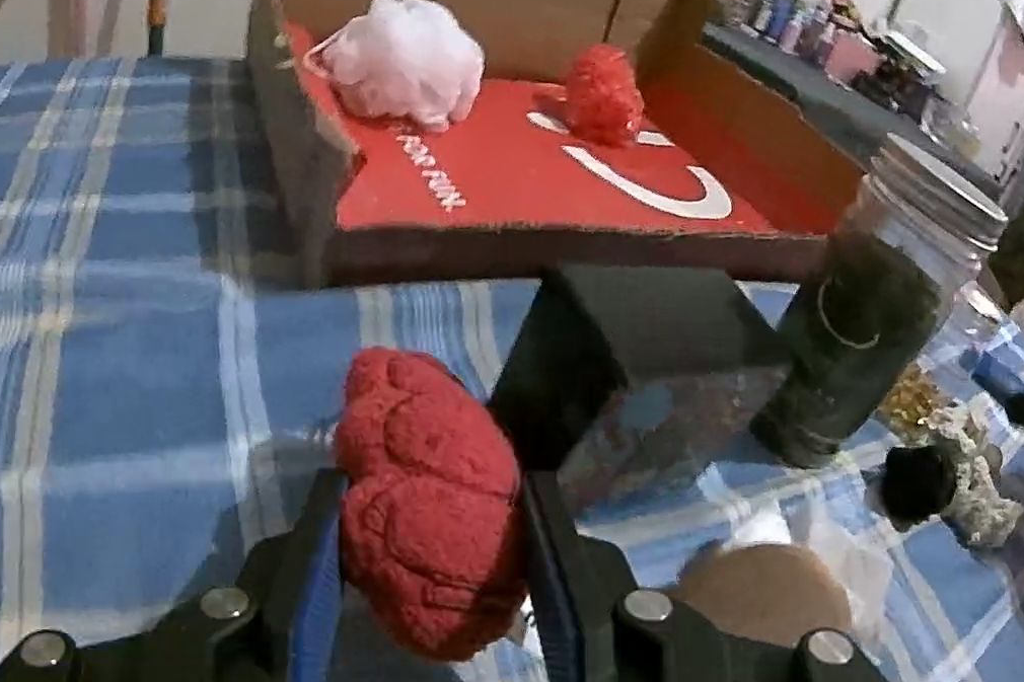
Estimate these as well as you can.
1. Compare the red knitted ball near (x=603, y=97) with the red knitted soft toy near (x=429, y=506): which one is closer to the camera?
red knitted soft toy
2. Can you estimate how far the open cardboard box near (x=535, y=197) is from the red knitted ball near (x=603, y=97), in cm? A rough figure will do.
13
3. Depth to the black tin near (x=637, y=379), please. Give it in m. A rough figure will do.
0.13
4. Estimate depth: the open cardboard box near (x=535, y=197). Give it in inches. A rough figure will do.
13
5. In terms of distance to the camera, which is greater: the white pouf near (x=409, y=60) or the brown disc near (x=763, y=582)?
white pouf
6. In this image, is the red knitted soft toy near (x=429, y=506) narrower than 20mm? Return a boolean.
False
